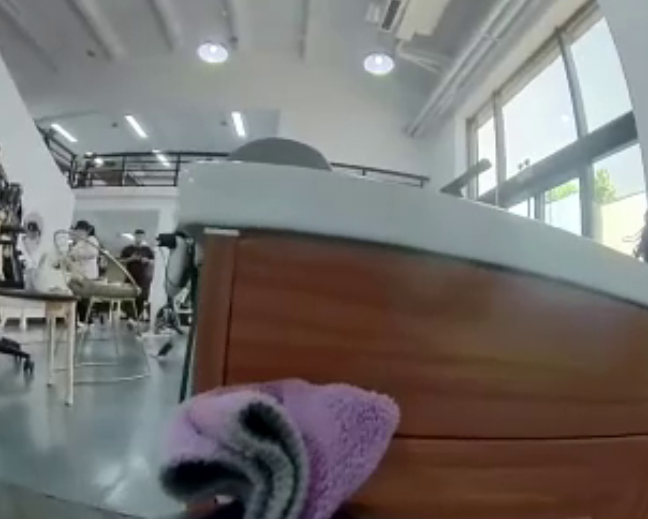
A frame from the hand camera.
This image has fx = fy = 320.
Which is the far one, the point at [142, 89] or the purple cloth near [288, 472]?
the point at [142, 89]
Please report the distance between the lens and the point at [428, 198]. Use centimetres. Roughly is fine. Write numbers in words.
twelve centimetres
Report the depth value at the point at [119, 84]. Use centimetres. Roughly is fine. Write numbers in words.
five hundred twenty centimetres
